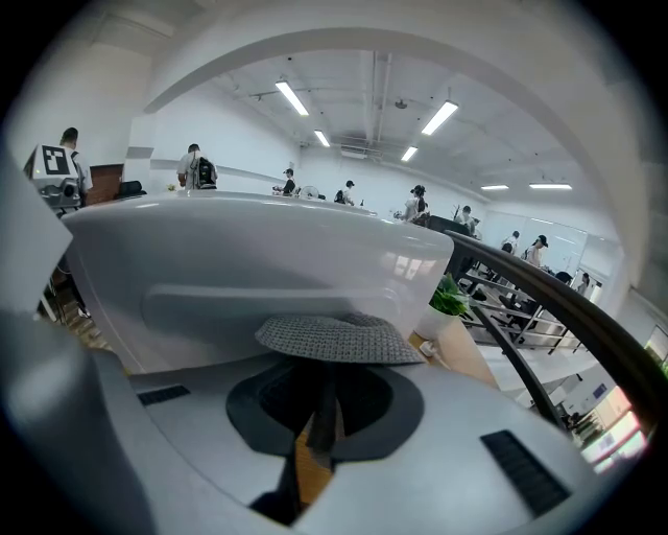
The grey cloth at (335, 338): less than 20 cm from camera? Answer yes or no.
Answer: Yes
